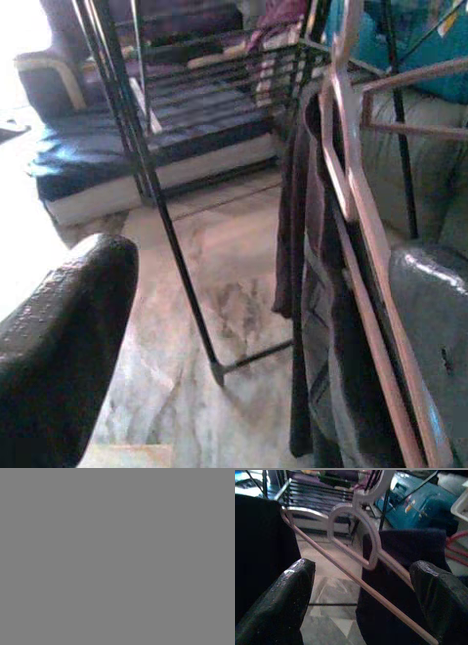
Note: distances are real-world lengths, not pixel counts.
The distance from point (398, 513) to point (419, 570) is 81.8cm.
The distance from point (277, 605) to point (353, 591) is 96.3cm.
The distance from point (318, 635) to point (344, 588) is 32.9cm.
